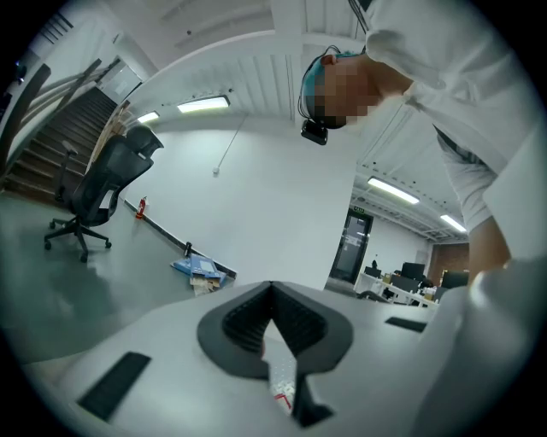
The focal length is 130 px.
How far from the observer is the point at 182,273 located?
3.610 ft

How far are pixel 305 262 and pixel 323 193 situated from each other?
0.867m

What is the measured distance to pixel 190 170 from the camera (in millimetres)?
1933

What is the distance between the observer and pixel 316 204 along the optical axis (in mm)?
1516

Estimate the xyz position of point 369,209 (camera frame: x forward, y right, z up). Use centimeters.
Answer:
(348.4, 298.2, 28.3)

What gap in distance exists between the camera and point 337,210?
147.0 cm

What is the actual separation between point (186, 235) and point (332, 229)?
2.050 metres

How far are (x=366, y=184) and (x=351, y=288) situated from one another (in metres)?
3.179

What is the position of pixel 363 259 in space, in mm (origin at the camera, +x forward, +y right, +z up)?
(3610, 2923, -1352)

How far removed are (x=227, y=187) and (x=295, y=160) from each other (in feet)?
3.302

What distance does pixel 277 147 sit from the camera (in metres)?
1.724

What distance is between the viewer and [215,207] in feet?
5.654

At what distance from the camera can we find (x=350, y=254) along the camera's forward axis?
12.253 feet

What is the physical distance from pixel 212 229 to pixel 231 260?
51.1 centimetres

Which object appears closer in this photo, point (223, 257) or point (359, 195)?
point (223, 257)

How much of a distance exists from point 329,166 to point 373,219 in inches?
137.69

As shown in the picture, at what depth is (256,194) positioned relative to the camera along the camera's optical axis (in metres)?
1.653

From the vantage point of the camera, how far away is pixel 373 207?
3473 mm

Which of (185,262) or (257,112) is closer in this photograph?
(185,262)

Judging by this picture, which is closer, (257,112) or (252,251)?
(252,251)

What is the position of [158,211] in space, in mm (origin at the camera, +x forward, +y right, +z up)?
(1924, -2141, 137)

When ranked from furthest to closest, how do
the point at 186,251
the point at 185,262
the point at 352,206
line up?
the point at 352,206
the point at 186,251
the point at 185,262

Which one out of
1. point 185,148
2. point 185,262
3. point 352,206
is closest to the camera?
point 185,262
